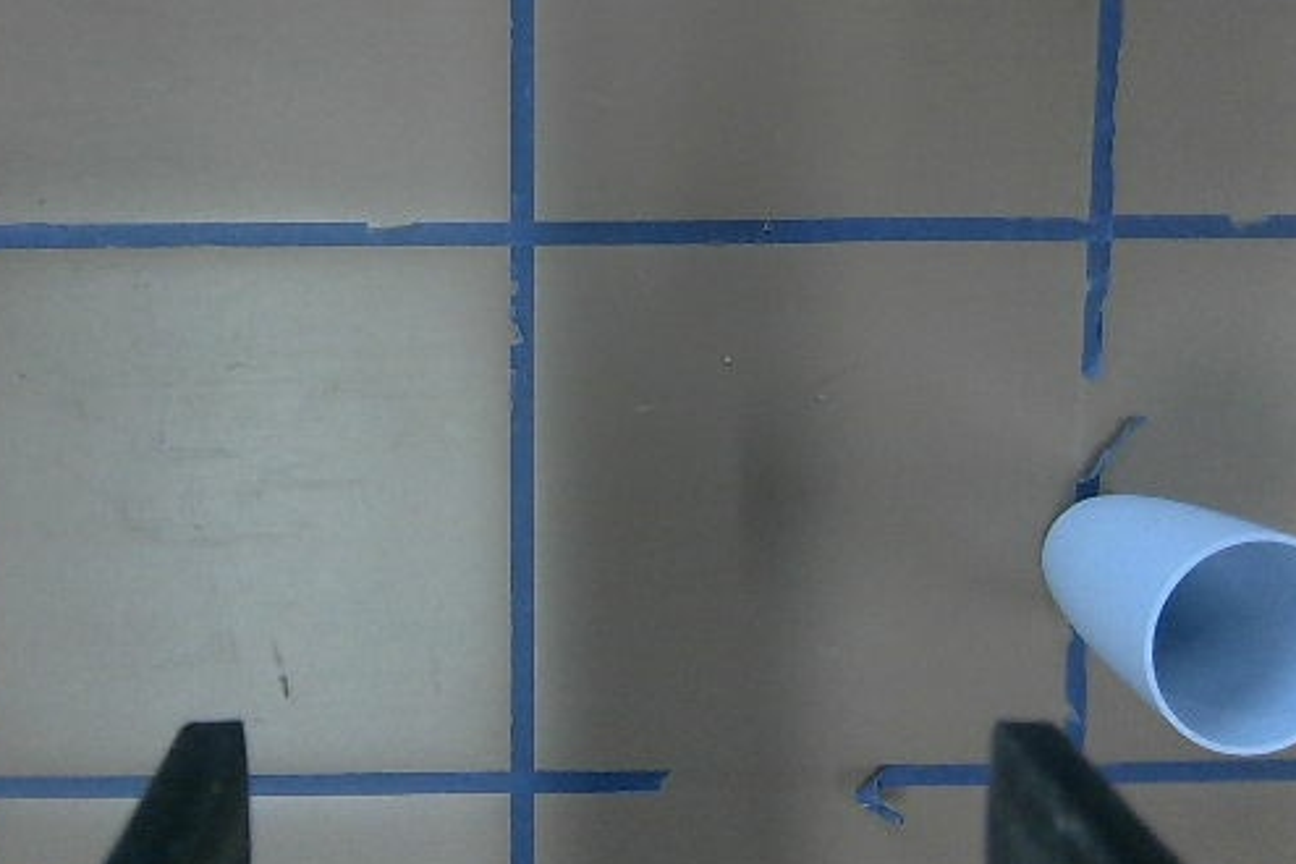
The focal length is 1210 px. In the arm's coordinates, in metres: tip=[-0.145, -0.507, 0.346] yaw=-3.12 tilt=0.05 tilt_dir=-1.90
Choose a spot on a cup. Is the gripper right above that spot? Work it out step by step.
Cup: at (1216, 611)
Spot straight below the gripper: (536, 401)
Error right in the image ~ 0.268 m
Error up in the image ~ -0.086 m
Image right, in the arm's axes = (cos(yaw), sin(yaw)) = (cos(-3.12), sin(-3.12)) = (-1.000, -0.022)
Image up, in the arm's axes = (-sin(yaw), cos(yaw)) = (0.022, -1.000)
Move = error right * image right + error up * image up = 0.268 * (-1.000, -0.022) + (-0.086) * (0.022, -1.000) = (-0.270, 0.080) m
Goal = tip + move = (-0.145, -0.507) + (-0.270, 0.080) = (-0.415, -0.427) m
Length of the move = sqrt((-0.270)**2 + 0.080**2) = 0.282 m
Lined up (within 0.02 m)? 0.282 >= 0.02, so no
